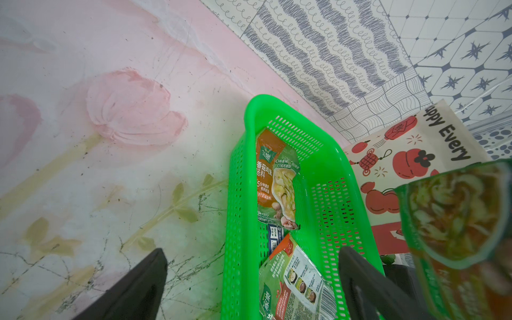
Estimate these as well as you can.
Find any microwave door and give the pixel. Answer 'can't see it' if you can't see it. can't see it
Where in the image do you see a printed packet, and how far from the camera (in mm)? Answer 'can't see it' if you can't see it. (x=294, y=279), 276 millimeters
How far is the orange-green packet at (x=274, y=180) from my fingertips in mm? Answer 'can't see it' if you can't see it. Approx. 218 millimeters.
